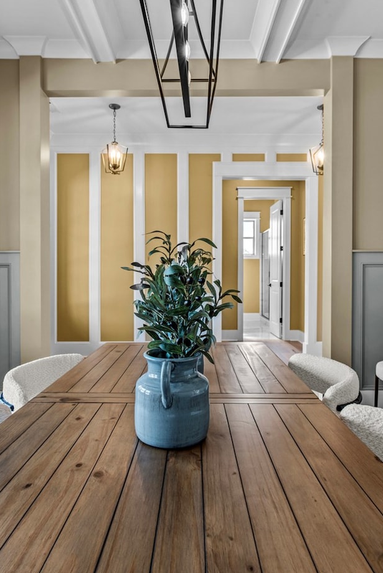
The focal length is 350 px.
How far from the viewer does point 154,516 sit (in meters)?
0.62

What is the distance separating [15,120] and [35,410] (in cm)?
249

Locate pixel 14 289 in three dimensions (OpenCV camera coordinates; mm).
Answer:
(-1389, 27, 2754)

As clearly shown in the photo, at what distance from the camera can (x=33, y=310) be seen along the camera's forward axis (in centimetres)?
274

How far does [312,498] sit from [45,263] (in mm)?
2613

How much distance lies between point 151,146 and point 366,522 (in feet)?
14.3

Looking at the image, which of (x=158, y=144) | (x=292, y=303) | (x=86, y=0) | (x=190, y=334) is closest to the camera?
(x=190, y=334)

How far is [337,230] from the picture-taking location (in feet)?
8.91

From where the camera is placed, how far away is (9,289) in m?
2.76

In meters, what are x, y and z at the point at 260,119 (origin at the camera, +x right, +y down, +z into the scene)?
(0.76, -1.84, 3.92)

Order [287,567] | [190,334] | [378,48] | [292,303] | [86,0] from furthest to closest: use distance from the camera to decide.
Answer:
1. [292,303]
2. [378,48]
3. [86,0]
4. [190,334]
5. [287,567]

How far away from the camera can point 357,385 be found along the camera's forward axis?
59.6 inches

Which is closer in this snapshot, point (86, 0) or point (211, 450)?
point (211, 450)

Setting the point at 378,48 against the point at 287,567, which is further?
the point at 378,48

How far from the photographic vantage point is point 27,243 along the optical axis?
272 cm

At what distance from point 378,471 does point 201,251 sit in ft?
2.12

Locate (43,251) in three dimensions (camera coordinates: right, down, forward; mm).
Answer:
(-1163, -270, 2767)

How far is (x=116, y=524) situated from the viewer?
1.97ft

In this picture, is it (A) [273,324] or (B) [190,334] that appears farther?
(A) [273,324]

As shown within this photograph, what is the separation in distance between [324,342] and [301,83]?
203cm

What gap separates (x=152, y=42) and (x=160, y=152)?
10.9 feet

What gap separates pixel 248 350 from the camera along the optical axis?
1.97 m

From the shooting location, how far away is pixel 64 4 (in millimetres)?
2183
